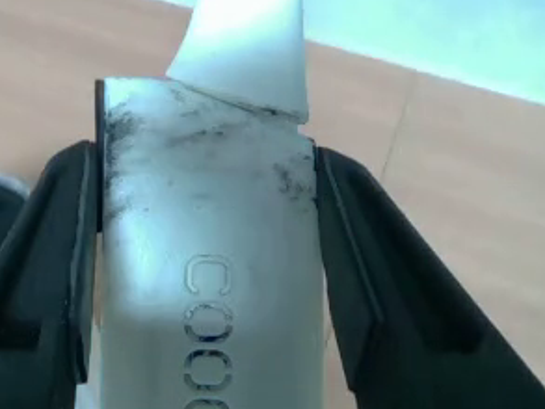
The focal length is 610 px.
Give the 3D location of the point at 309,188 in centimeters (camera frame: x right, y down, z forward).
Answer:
(0.7, -0.3, 12.7)

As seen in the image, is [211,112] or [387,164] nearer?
[211,112]

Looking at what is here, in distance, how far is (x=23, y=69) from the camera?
25.18 inches

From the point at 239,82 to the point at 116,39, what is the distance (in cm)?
59.3

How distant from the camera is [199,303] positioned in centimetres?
11.5

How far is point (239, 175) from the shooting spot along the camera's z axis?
0.403 ft

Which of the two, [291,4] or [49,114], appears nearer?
[291,4]

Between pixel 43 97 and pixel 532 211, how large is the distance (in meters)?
0.489

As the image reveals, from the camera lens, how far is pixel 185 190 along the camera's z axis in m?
0.119

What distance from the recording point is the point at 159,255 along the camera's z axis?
0.377 feet

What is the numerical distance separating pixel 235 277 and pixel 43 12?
2.241 feet

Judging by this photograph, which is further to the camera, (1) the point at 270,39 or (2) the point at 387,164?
(2) the point at 387,164

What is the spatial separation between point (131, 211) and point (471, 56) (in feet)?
1.956

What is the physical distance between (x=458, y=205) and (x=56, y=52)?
448 millimetres

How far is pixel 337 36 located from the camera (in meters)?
0.670

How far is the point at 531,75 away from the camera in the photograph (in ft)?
2.133

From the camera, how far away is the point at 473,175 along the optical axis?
0.610 meters

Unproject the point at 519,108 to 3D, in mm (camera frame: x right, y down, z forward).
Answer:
(249, -100, 674)

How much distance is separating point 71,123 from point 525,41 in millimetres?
449

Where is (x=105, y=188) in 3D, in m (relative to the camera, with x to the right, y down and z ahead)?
(-0.034, -0.003, 0.120)

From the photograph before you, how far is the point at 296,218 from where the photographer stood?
0.124m
